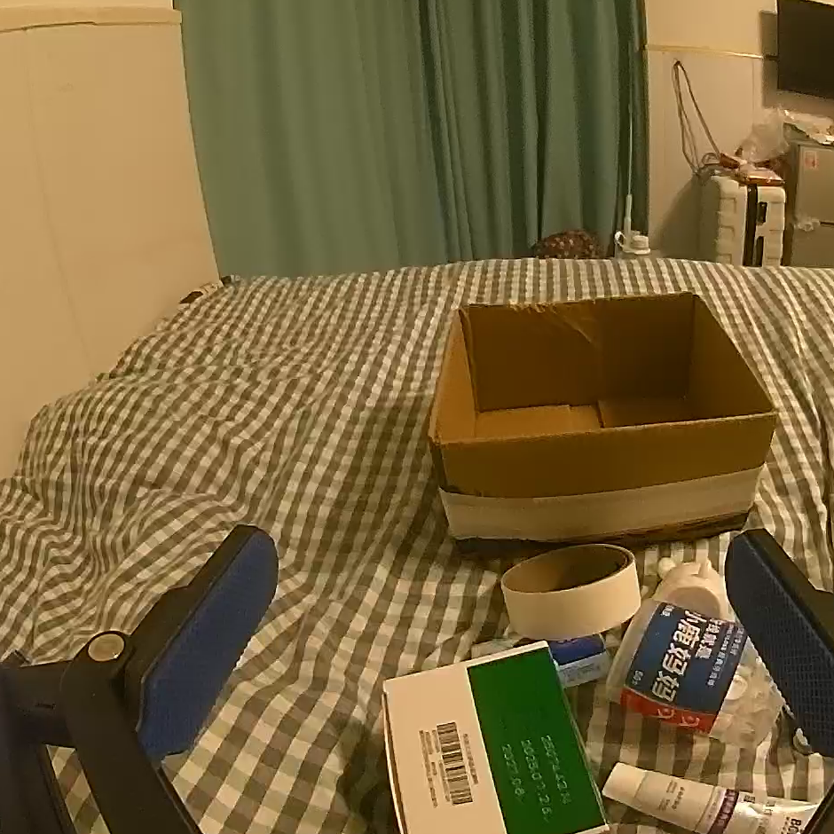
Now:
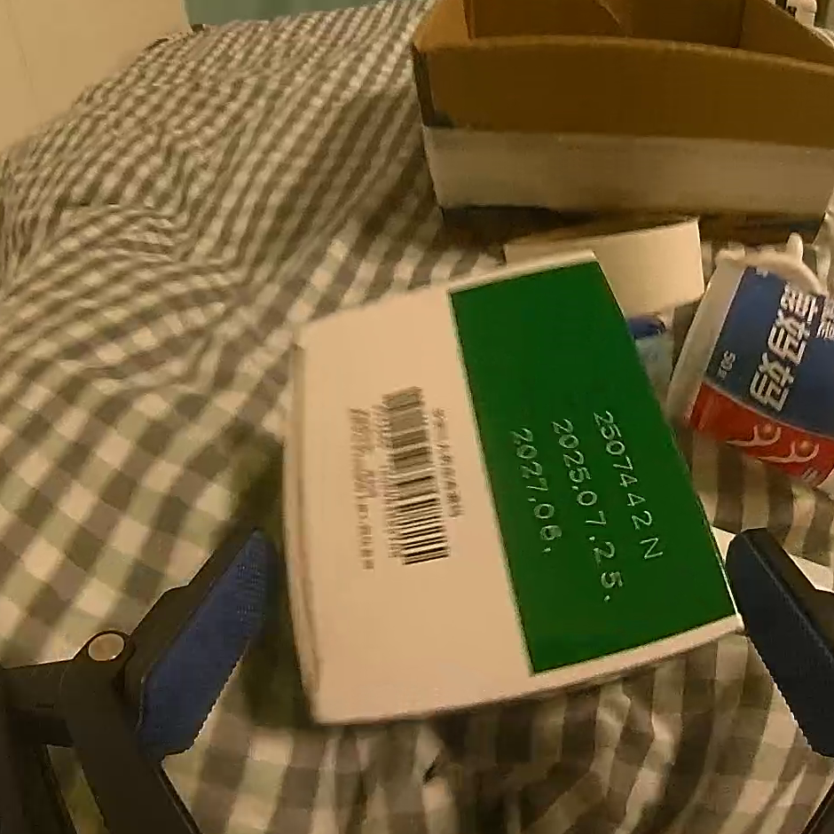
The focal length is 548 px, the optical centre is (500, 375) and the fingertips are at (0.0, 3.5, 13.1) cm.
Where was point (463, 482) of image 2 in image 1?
[478, 769]
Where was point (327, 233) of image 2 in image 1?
[371, 558]
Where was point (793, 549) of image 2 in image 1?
[693, 775]
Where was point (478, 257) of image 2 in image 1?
[482, 575]
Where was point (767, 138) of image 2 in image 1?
[694, 477]
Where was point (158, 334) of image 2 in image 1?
[262, 640]
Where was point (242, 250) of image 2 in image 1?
[301, 555]
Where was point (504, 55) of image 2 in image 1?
[497, 447]
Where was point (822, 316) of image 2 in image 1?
[701, 642]
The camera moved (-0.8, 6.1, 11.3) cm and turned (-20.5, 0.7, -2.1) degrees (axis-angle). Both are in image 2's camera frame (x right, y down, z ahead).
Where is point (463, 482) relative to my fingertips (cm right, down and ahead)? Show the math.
In image 1: (478, 769)
Lens distortion: too large to triangulate
Depth ≈ 9.7 cm
Right of the camera = (x - centre x) * depth / focal length = (463 - 500) * 9.7 / 548 = -0.7 cm
Down from the camera = (y - centre y) * depth / focal length = (482 - 375) * 9.7 / 548 = 1.9 cm
From the fingertips = (right, down, depth) - fingertips = (-0.7, 1.9, 9.7) - (0.0, 3.5, 13.1) = (-0.7, -1.6, -3.4) cm
Between the fingers? no
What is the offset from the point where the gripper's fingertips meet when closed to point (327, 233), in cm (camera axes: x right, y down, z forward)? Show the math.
In image 1: (371, 558)
Lens distortion: too large to triangulate
Depth ≈ 26.1 cm
Right of the camera ≈ -8.7 cm
Down from the camera ≈ -7.2 cm
From the fingertips = (right, down, depth) - fingertips = (-8.7, -7.2, 26.1) - (0.0, 3.5, 13.1) = (-8.7, -10.7, 13.0) cm
Between the fingers? no
